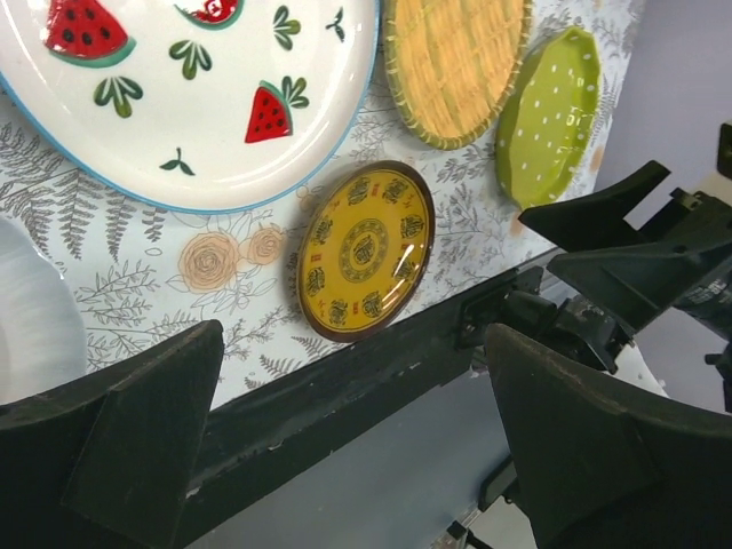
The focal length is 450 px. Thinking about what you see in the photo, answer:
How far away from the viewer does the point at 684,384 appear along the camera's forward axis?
72.9cm

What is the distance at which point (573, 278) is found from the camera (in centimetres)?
31.8

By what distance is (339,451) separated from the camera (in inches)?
18.01

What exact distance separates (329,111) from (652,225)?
28.0 cm

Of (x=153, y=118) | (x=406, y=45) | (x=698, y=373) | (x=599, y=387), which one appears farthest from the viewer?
(x=698, y=373)

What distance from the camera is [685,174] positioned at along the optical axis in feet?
2.11

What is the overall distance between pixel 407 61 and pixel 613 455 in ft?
0.99

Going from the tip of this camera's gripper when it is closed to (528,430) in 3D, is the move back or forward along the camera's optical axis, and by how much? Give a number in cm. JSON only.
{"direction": "back", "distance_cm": 3.8}

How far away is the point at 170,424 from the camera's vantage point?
0.11 meters

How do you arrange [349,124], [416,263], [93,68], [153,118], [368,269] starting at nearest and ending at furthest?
[93,68], [153,118], [349,124], [368,269], [416,263]

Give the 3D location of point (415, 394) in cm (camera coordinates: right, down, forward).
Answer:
(6.9, 13.6, 52.9)

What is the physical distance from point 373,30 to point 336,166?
90 millimetres

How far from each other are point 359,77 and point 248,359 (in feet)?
0.69

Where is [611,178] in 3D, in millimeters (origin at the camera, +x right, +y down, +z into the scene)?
(407, -160, 711)

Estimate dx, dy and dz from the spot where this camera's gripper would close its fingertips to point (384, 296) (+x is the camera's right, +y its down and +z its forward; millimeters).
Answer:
(26, -2, 256)

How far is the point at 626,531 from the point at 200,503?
1.139ft

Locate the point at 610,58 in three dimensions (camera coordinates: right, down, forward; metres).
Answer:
(0.329, -0.285, 0.575)

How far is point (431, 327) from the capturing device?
49.9 centimetres

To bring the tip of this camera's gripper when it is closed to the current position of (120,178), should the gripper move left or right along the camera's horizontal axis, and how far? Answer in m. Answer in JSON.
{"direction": "left", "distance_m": 0.110}

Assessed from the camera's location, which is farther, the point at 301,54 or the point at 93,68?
the point at 301,54

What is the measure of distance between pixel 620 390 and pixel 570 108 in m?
0.53

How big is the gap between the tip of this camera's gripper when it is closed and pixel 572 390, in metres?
0.07

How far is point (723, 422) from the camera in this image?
6.7 centimetres

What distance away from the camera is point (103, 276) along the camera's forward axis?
9.37 inches

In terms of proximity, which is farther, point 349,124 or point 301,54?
point 349,124

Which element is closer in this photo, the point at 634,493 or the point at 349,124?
the point at 634,493

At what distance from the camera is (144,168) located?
8.74 inches
